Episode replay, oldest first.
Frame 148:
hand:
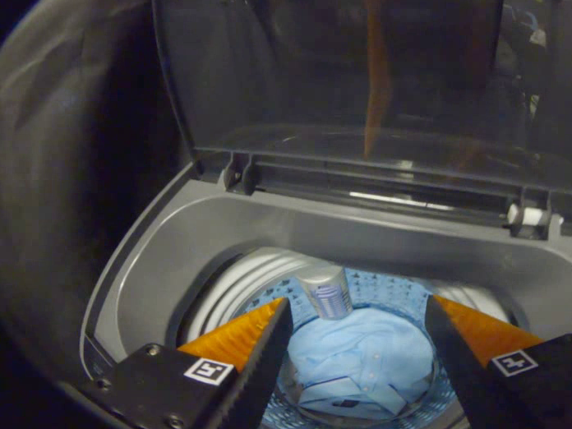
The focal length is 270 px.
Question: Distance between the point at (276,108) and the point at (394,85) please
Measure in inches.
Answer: 3.7 inches.

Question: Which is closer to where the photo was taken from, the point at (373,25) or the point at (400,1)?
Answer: The point at (400,1).

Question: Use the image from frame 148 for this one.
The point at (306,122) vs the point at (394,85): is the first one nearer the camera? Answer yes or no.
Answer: No.

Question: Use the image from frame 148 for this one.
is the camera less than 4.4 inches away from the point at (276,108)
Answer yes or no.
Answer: No.

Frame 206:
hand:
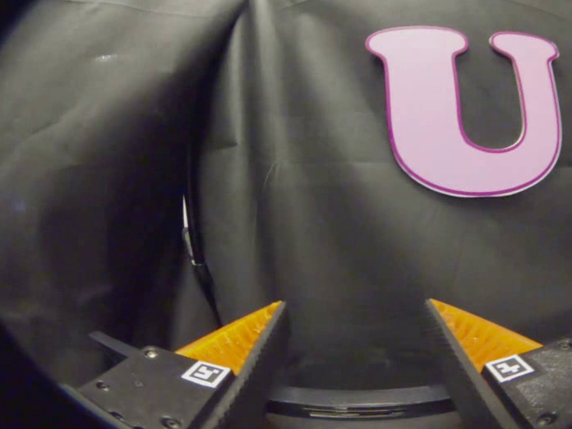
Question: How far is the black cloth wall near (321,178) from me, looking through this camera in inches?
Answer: 13.2 inches.

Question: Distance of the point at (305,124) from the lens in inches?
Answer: 13.2 inches.

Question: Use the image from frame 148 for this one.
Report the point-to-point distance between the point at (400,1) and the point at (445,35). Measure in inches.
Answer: 1.4 inches.

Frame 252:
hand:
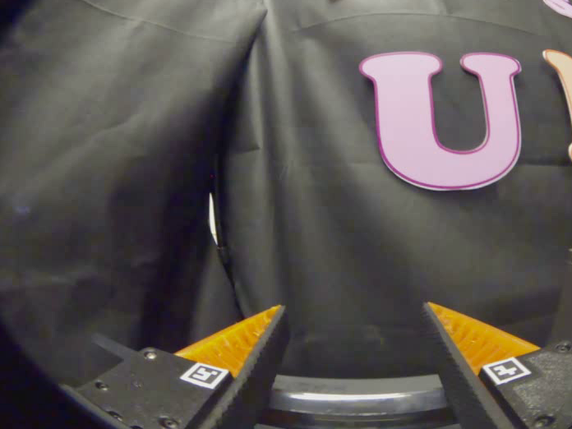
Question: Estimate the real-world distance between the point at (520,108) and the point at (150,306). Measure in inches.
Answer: 26.3 inches.

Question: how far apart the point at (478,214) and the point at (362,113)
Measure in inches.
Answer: 10.6 inches.

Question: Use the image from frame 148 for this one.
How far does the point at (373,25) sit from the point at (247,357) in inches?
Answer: 8.1 inches.

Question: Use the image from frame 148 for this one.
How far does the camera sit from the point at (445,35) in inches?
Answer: 3.9 inches.

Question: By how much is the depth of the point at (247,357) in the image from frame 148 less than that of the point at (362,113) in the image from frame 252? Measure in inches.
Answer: 12.0 inches.

